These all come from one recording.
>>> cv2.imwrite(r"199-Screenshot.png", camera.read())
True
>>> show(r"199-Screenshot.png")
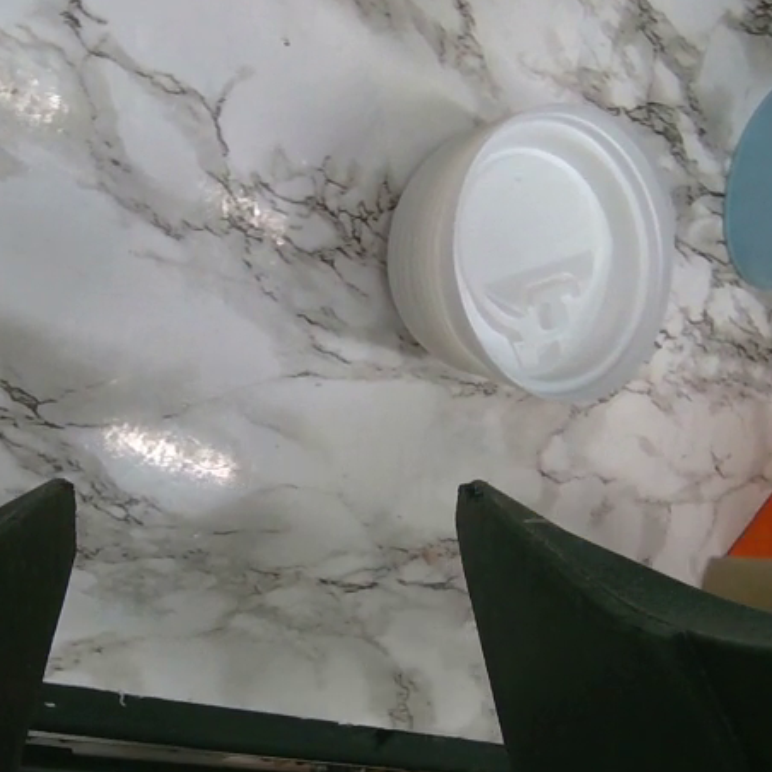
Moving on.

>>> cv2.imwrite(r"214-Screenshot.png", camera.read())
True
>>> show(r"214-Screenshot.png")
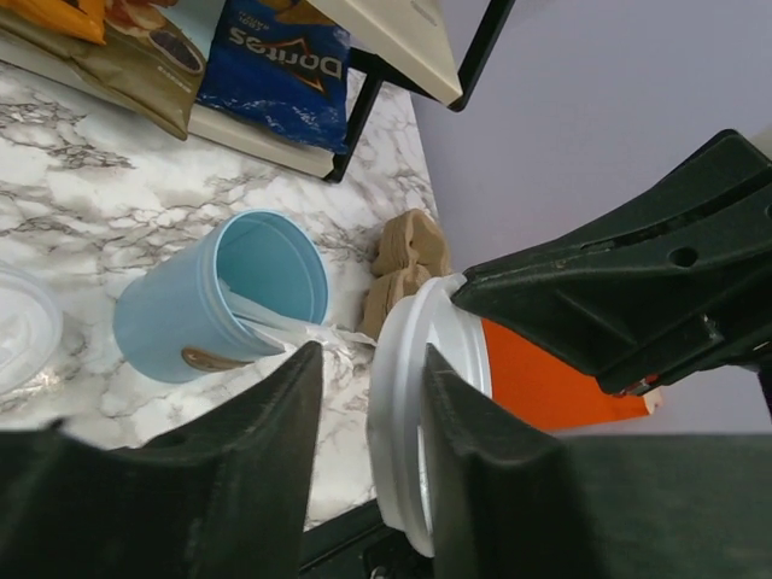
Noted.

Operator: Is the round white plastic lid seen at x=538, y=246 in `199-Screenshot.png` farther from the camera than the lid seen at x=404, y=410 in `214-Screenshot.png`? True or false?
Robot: true
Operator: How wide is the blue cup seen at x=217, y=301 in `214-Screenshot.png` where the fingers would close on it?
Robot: around 4 in
